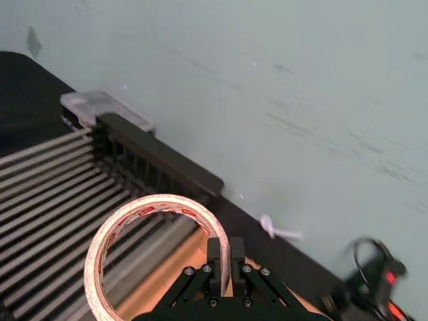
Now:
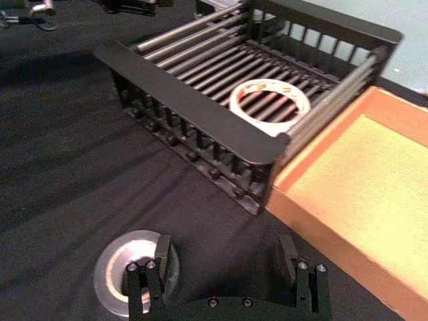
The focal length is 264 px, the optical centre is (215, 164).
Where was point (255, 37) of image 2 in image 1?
[111, 153]
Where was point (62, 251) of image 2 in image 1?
out of view
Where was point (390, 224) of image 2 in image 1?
out of view
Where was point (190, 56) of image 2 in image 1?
[23, 179]
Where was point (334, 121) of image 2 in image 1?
[151, 275]
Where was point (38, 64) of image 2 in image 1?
out of view
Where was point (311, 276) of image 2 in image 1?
on the gripper
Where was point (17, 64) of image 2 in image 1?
out of view
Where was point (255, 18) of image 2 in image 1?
[111, 138]
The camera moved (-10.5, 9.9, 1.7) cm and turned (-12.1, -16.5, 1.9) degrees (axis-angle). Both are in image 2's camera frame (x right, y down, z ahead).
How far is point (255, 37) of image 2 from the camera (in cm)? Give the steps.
Same point in image 1: (111, 153)
Lens distortion: small
Corrected for the turn = (111, 153) rotated by (12.1, 16.5, -1.9) degrees = (189, 100)
Parallax in x = 189 − 255 = -66 px
Pixels from centre = 189 − 215 = -26 px
Depth = (focal length × move right − pixels from centre × move ahead) ÷ parallax = (264 × (-10.5) − (-26) × 1.7) ÷ (-66) = (-2772 − (-44.2)) ÷ (-66) = -2727.8 ÷ (-66) = 41.3 cm
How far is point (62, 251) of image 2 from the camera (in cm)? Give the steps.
Same point in image 1: out of view, so can't triangulate
Estimated depth ≈ 21.9 cm
